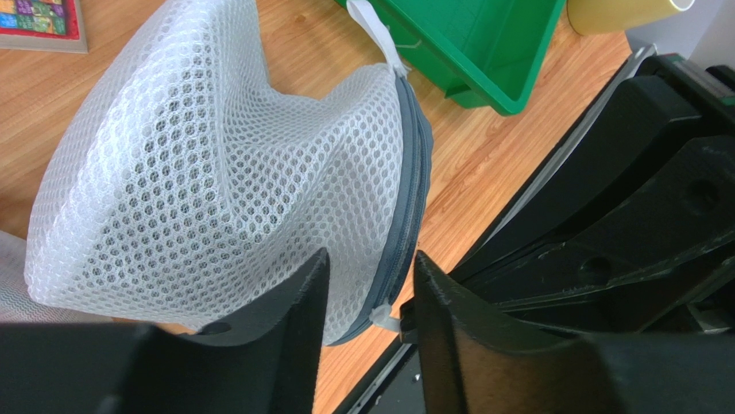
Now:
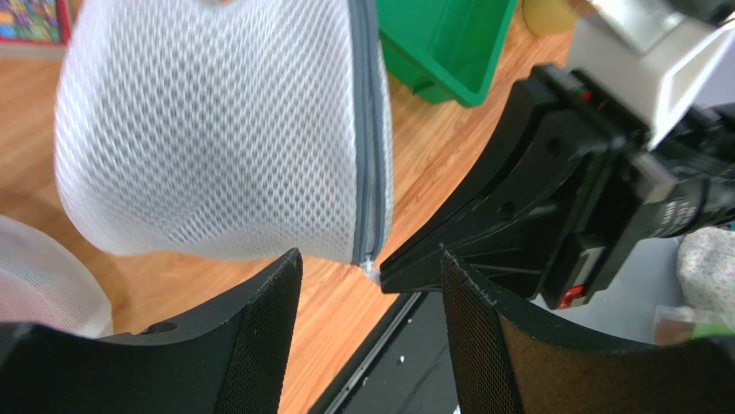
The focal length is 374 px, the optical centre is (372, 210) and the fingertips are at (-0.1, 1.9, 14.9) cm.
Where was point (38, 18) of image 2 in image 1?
[42, 6]
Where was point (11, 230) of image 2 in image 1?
[5, 247]
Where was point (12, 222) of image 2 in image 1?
[8, 237]
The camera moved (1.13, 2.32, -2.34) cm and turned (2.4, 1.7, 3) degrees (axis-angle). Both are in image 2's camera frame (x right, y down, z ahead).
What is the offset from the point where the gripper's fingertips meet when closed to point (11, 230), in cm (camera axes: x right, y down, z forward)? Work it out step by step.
In image 1: (5, 247)
Lens distortion: small
With the camera's turn undone = (5, 247) rotated by (-2.4, -1.7, -3) degrees = (-17, 284)
Parallax in y = 284 - 230 = 54 px
Pixels from centre = 284 - 210 = 74 px
Depth = (focal length * move down - pixels from centre * move ahead) / parallax = (374 * 2.32 - 74 * (-2.34)) / 54 = (867.68 - (-173.16)) / 54 = 1040.84 / 54 = 19.3 cm
Right of the camera: about -18.9 cm
Down from the camera: about 1.0 cm
From the fingertips = (right, down, depth) - fingertips = (-18.9, 1.0, 19.3) - (-0.1, 1.9, 14.9) = (-18.8, -0.9, 4.4) cm
Is that point where the fingertips would close? no
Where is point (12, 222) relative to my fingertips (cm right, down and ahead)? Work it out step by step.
In image 1: (8, 237)
Lens distortion: small
With the camera's turn undone = (8, 237) rotated by (-2.4, -1.7, -3) degrees = (-14, 274)
Parallax in y = 274 - 222 = 52 px
Pixels from centre = 274 - 210 = 64 px
Depth = (focal length * move down - pixels from centre * move ahead) / parallax = (374 * 2.32 - 64 * (-2.34)) / 52 = (867.68 - (-149.76)) / 52 = 1017.44 / 52 = 19.6 cm
Right of the camera: about -19.1 cm
Down from the camera: about 0.6 cm
From the fingertips = (right, down, depth) - fingertips = (-19.1, 0.6, 19.6) - (-0.1, 1.9, 14.9) = (-19.0, -1.3, 4.7) cm
Is that point where the fingertips would close? no
